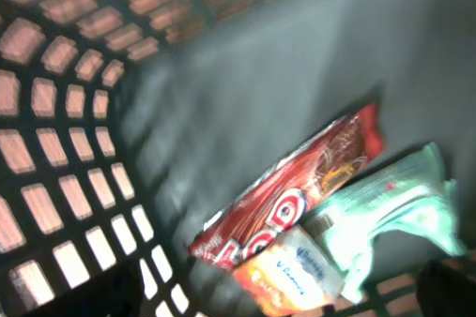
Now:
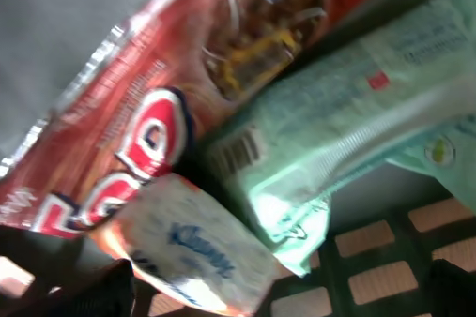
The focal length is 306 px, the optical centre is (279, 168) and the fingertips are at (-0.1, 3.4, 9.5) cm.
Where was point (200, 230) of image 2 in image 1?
[310, 252]
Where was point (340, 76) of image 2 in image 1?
[371, 186]
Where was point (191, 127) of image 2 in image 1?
[305, 206]
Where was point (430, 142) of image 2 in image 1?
[415, 213]
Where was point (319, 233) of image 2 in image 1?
[367, 269]
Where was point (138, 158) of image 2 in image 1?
[276, 221]
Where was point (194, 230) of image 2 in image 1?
[308, 252]
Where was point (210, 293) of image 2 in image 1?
[316, 284]
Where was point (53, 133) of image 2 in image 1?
[232, 211]
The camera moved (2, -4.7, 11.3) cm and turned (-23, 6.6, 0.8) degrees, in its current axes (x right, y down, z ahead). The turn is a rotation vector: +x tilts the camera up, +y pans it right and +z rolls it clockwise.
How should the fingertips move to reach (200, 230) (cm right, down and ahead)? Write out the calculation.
Same point in image 1: (310, 252)
Lens distortion: small
Corrected for the turn = (310, 252) rotated by (23, -6.6, -0.8) degrees = (274, 126)
Shift in y = 126 − 230 = -104 px
Pixels from centre = 126 − 168 = -42 px
Depth = (focal length × move down − pixels from centre × move ahead) / shift = (306 × (-4.7) − (-42) × 11.3) / (-104) = (-1438.2 − (-474.6)) / (-104) = -963.6 / (-104) = 9.3 cm
Right of the camera = (x − centre x) × depth / focal length = (200 − 279) × 9.3 / 306 = -2.4 cm
Down from the camera = (y − centre y) × depth / focal length = (230 − 168) × 9.3 / 306 = 1.9 cm
From the fingertips = (right, down, depth) − fingertips = (-2.4, 1.9, 9.3) − (-0.1, 3.4, 9.5) = (-2.3, -1.5, -0.2) cm
Between the fingers? maybe
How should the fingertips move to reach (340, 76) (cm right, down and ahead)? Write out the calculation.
Same point in image 1: (371, 186)
Lens distortion: small, but the point shifts too little to triangulate reliably
Depth ≈ 9.7 cm
Right of the camera = (x − centre x) × depth / focal length = (340 − 279) × 9.7 / 306 = 1.9 cm
Down from the camera = (y − centre y) × depth / focal length = (76 − 168) × 9.7 / 306 = -2.9 cm
From the fingertips = (right, down, depth) − fingertips = (1.9, -2.9, 9.7) − (-0.1, 3.4, 9.5) = (2.0, -6.3, 0.2) cm
Between the fingers? no
